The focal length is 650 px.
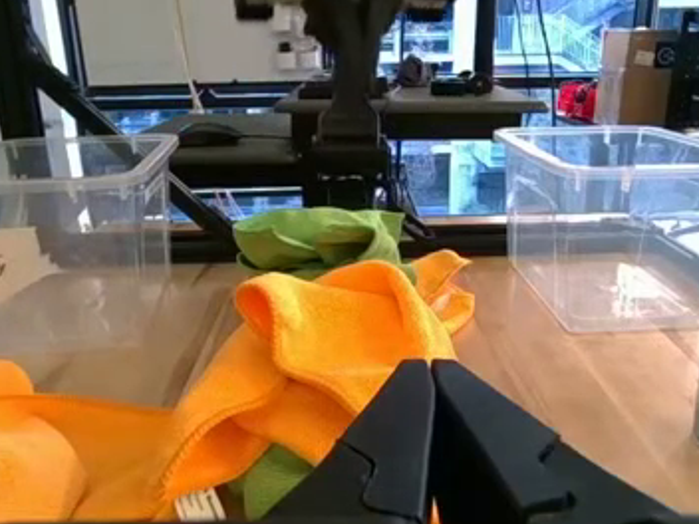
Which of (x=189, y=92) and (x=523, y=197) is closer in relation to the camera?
(x=523, y=197)

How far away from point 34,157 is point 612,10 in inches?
149.08

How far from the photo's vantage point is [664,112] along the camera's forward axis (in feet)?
7.783

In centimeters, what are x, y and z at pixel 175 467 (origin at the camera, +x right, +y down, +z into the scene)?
(-8.0, 9.5, 29.8)

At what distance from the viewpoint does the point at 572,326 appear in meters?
0.560

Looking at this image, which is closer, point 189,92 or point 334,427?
point 334,427

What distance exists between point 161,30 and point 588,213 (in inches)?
132.21

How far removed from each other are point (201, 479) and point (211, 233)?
0.482 metres

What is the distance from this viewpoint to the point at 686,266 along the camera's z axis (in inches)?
21.13

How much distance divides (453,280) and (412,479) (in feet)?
2.077

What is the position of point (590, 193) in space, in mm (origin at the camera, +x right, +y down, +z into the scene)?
(192, -54, 506)

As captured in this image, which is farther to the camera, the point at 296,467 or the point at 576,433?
the point at 576,433

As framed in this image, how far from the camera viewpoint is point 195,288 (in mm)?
688

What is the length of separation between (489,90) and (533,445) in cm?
126.1

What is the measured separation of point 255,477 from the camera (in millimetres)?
326

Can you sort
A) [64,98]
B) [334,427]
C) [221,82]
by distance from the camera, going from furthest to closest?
[221,82], [64,98], [334,427]

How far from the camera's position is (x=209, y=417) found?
308 millimetres

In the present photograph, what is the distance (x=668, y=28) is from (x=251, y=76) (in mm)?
2042

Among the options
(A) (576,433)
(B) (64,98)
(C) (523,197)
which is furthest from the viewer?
(B) (64,98)

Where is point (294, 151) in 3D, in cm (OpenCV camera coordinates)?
(-9.4, -19.1, 113.5)

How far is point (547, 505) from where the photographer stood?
59mm

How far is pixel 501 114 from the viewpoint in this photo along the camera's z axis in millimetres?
1093

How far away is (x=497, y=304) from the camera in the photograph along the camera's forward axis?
2.057ft
